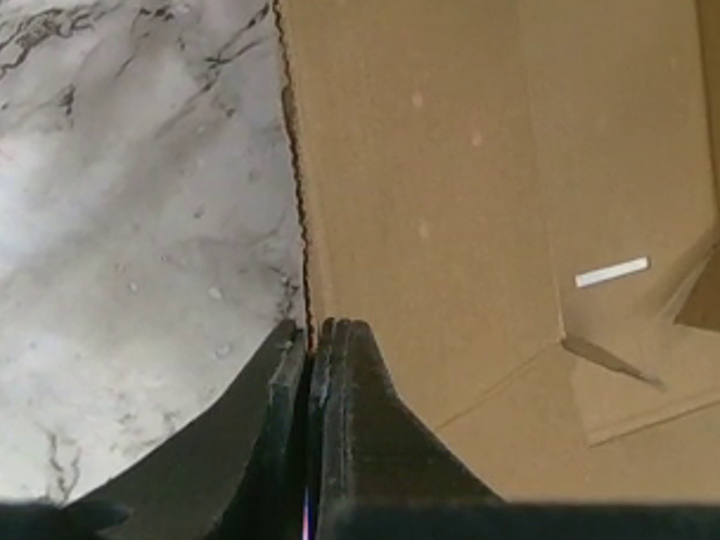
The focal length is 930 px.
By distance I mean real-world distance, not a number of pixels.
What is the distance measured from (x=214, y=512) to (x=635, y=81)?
26.2 centimetres

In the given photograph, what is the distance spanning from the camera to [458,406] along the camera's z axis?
0.692 ft

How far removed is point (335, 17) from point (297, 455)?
100 millimetres

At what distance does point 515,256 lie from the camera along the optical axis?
0.219 metres

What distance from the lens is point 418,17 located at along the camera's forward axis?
0.616 ft

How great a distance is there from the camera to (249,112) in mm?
264

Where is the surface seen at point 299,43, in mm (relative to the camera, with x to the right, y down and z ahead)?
(-11, -41, 166)

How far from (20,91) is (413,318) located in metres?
0.124

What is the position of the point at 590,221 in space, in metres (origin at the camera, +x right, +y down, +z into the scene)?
(0.076, -0.016, 0.306)

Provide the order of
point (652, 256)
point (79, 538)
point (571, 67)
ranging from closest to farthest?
point (79, 538) < point (571, 67) < point (652, 256)

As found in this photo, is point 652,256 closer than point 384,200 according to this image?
No

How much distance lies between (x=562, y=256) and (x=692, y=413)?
0.267ft

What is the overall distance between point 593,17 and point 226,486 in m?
0.248

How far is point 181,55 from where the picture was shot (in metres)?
0.254

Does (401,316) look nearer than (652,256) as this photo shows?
Yes

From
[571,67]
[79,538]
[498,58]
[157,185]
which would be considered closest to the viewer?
[79,538]

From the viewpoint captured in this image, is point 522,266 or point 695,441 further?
point 695,441

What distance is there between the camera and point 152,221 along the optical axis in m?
0.260

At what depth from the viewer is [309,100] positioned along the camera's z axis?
0.169 meters

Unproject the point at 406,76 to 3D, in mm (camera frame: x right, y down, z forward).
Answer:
(9, -39, 187)

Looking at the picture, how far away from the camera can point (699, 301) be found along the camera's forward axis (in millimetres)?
318

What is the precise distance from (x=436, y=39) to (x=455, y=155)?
2.5 cm

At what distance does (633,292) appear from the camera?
316 mm
